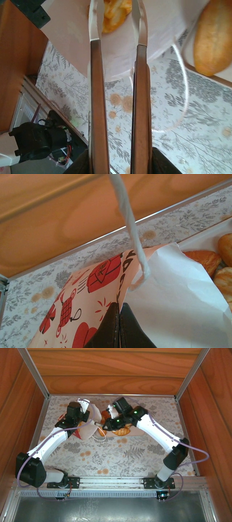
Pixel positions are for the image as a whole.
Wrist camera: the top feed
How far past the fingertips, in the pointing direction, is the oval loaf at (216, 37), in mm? ~173 millimeters.
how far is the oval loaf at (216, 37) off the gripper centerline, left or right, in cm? Right 13.9 centimeters.
